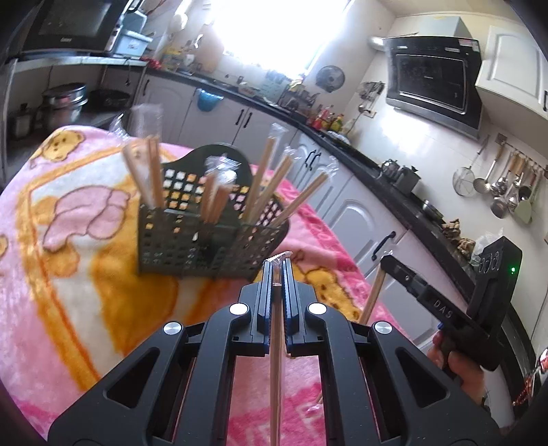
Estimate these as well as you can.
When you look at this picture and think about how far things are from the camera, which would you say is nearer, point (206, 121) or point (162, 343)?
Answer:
point (162, 343)
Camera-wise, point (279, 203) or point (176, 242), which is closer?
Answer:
point (176, 242)
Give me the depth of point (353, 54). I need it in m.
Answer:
1.609
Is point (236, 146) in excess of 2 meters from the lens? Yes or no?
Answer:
no
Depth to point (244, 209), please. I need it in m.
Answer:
0.305
